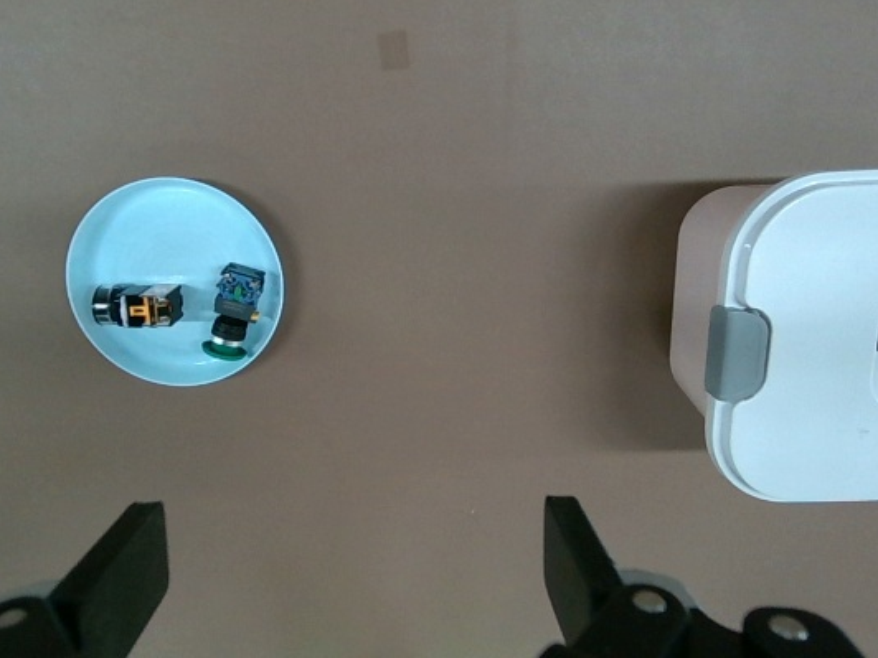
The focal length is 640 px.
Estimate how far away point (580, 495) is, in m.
0.619
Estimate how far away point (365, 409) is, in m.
0.595
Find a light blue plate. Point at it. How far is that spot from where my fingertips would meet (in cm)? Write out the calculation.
Where the fingertips would meet: pixel (359, 511), depth ≈ 16.4 cm
Light blue plate: pixel (165, 230), depth ≈ 55.2 cm
Forward = object depth − fingertip depth = 55.2 − 16.4 = 38.8 cm
Right of the fingertips ≈ -19.2 cm
Down from the fingertips ≈ -9.6 cm
Total distance = √(forward² + right² + down²) = √(38.8² + (-19.2)² + (-9.6)²) = 44.3 cm
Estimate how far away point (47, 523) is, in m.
0.617
